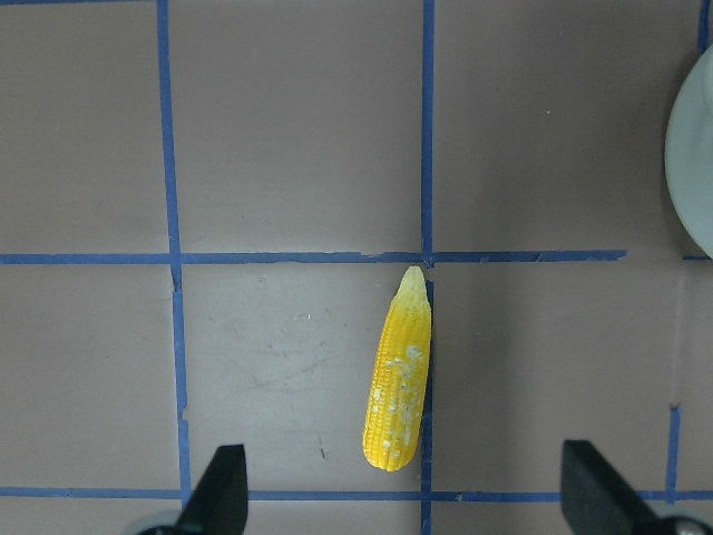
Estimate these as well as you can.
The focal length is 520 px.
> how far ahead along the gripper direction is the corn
~0.287 metres.
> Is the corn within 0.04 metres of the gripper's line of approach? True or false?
False.
